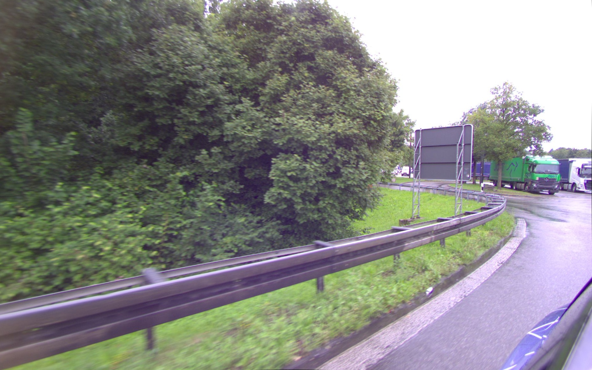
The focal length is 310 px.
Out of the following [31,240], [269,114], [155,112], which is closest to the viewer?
[31,240]

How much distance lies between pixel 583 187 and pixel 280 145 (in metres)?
45.1

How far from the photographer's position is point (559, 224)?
34.8 ft

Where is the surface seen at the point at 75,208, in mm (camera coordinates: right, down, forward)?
(-4442, 527, 6268)

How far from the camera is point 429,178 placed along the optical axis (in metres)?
14.0

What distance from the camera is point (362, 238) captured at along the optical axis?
50.8 ft

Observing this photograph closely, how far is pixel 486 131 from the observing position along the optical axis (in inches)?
1301

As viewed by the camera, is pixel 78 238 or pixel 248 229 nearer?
pixel 78 238

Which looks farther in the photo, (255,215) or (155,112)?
(255,215)

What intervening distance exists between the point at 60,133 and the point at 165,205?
4.53 meters

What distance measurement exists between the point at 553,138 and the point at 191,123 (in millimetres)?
34318

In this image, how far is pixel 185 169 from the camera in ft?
24.8

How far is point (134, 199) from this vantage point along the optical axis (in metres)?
6.81

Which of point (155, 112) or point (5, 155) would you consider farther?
point (155, 112)

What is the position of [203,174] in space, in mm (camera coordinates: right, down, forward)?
(-2221, -166, 7656)

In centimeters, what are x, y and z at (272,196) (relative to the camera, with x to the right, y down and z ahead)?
(-42, 32, 659)

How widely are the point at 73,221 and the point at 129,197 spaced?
68.2 inches

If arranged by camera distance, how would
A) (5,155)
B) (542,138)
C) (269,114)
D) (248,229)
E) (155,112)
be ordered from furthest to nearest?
1. (542,138)
2. (248,229)
3. (269,114)
4. (155,112)
5. (5,155)

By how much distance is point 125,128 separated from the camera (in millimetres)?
7468

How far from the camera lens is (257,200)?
873 centimetres

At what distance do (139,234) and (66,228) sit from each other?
5.37 feet

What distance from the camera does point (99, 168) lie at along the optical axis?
7.18 m

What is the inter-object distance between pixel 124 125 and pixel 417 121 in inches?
2305
